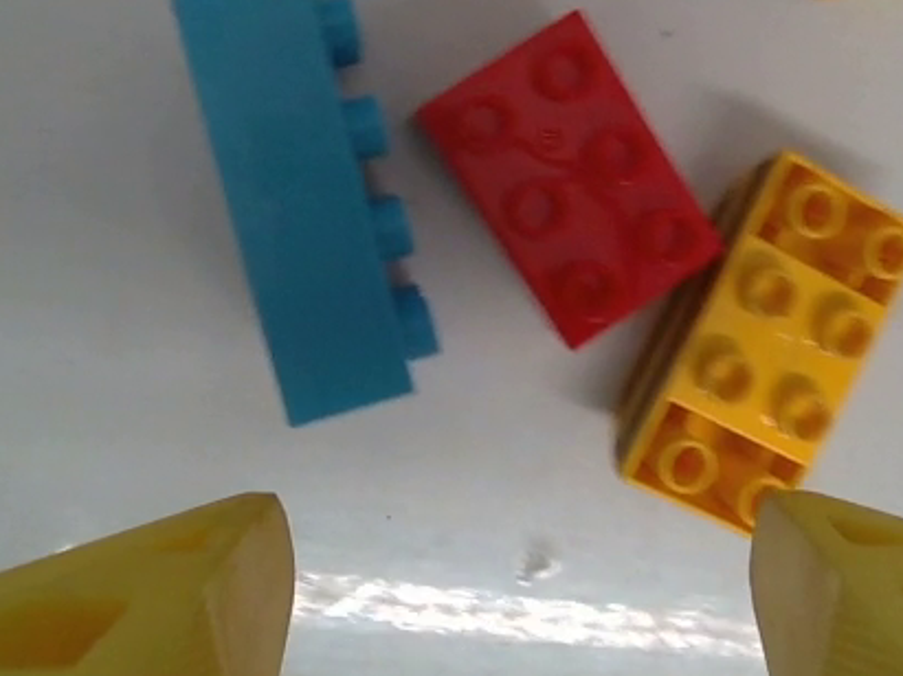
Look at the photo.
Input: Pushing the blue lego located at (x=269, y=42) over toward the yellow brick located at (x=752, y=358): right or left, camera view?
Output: right
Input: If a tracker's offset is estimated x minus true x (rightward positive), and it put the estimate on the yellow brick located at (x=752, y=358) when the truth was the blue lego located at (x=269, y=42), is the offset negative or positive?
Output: positive
